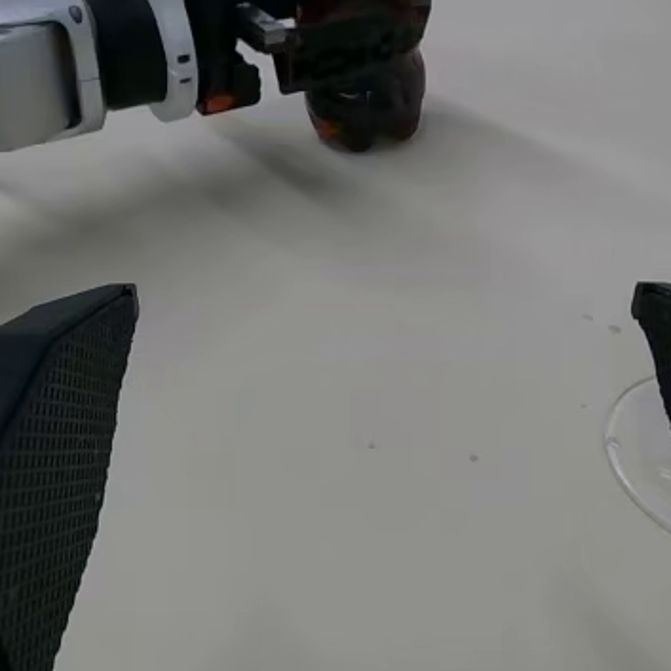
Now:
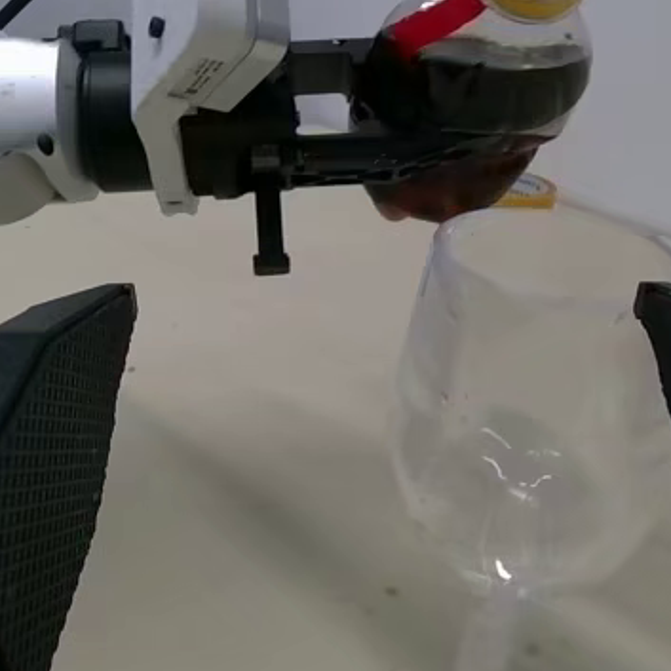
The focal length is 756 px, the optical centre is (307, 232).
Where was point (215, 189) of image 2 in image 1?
moved
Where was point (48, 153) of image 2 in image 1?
moved
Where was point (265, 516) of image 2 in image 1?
[482, 240]
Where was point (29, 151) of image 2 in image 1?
moved
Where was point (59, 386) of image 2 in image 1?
on the gripper
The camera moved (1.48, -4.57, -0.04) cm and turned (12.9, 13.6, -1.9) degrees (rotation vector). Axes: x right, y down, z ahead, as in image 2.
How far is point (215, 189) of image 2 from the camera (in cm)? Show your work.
Match in image 1: it moved, so can't triangulate
Depth ≈ 25.3 cm
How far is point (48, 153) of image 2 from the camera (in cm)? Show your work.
Match in image 1: it moved, so can't triangulate
Depth ≈ 24.8 cm
